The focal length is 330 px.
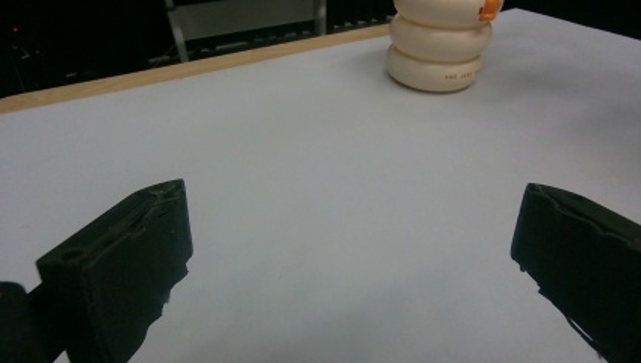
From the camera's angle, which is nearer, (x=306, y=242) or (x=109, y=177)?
(x=306, y=242)

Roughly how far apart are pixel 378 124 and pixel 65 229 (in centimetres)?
25.1

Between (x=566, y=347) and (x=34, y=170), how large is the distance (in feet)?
1.203

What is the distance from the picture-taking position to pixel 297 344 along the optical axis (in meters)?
0.158

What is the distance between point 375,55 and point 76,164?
1.145ft

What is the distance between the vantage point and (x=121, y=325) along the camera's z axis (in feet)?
0.200

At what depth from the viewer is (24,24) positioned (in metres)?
1.465

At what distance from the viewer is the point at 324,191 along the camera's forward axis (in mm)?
237

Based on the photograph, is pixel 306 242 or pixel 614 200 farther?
pixel 614 200

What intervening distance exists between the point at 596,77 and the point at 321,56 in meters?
0.325

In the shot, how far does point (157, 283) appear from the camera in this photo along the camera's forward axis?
7.1 cm

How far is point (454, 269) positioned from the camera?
188mm

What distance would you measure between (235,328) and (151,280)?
0.354ft

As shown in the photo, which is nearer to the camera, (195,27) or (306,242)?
(306,242)

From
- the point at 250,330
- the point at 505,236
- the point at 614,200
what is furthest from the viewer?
the point at 614,200

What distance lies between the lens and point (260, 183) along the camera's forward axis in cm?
24.3

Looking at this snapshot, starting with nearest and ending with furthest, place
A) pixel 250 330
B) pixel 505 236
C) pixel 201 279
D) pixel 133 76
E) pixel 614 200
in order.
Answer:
pixel 250 330 → pixel 201 279 → pixel 505 236 → pixel 614 200 → pixel 133 76

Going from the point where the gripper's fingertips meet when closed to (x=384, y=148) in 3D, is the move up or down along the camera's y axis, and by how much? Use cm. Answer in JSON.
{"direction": "up", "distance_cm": 3.5}

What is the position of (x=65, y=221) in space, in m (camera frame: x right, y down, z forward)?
(-0.168, 0.026, 0.215)

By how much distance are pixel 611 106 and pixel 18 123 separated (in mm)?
575

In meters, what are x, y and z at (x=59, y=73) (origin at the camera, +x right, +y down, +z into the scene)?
(-1.301, -0.541, 1.623)

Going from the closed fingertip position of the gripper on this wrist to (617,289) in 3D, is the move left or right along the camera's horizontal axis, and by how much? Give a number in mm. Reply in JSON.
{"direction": "right", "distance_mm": 47}

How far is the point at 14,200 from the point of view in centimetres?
22.9

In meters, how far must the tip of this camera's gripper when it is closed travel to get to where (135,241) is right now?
0.068

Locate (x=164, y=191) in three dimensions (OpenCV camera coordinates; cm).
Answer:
(-3.7, 0.2, 7.7)

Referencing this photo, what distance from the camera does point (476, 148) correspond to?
27.5 cm

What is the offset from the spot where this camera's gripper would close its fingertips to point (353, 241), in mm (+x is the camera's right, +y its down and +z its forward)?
(11, 29, 90)
